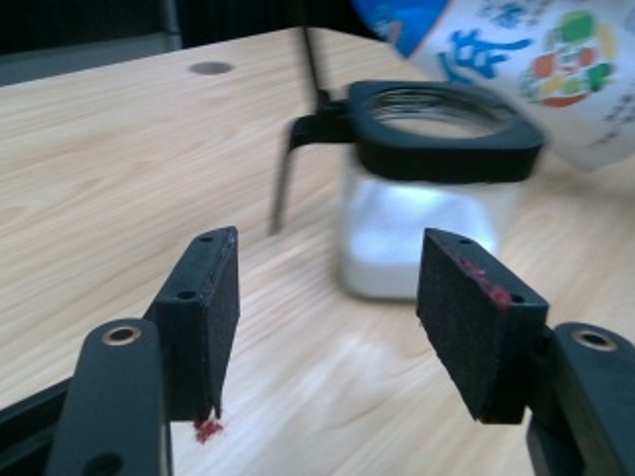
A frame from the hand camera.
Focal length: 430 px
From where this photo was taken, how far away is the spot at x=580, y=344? Around 2.8 in
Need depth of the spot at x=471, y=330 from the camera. Around 3.4 in
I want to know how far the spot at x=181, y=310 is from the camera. Around 2.8 in
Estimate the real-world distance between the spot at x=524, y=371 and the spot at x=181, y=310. Around 2.4 in
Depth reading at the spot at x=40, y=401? Around 2.4 in
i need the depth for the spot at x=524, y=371 Around 3.1 in
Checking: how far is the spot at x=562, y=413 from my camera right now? Around 2.7 in
